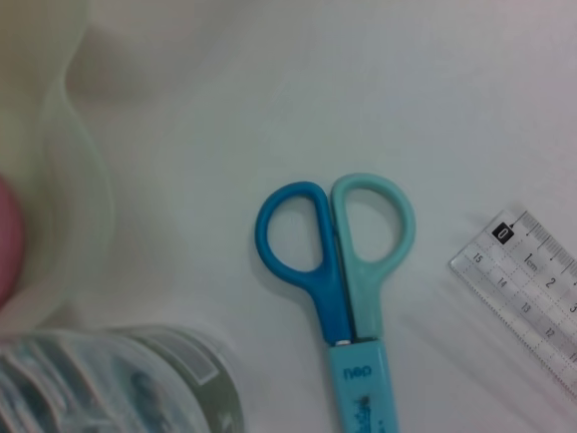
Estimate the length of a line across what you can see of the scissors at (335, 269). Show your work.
Actual size ≈ 7.1 cm
Endpoints: (335, 183), (335, 394)
Size in pixels = 394 - 183 = 211 px
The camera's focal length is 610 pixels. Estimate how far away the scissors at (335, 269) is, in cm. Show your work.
Depth = focal length * actual size / size in pixels = 610 * 7.1 / 211 = 20.5 cm
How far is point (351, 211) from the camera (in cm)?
21.5
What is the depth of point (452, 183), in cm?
21.3
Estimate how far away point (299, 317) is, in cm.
20.9
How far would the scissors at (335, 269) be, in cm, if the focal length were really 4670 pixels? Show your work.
Depth = focal length * actual size / size in pixels = 4670 * 7.1 / 211 = 157.1 cm
